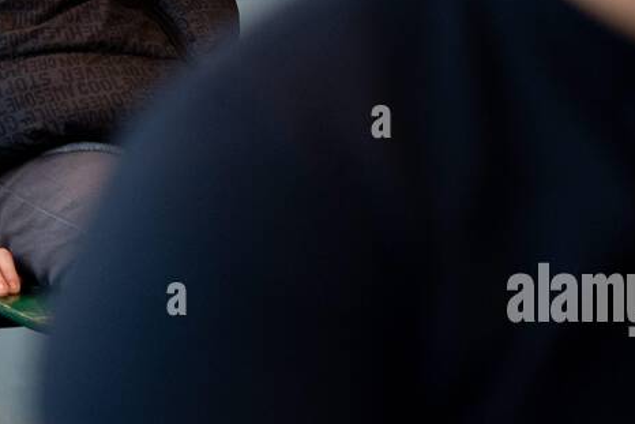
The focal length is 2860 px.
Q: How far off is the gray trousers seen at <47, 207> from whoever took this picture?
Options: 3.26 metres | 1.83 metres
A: 1.83 metres
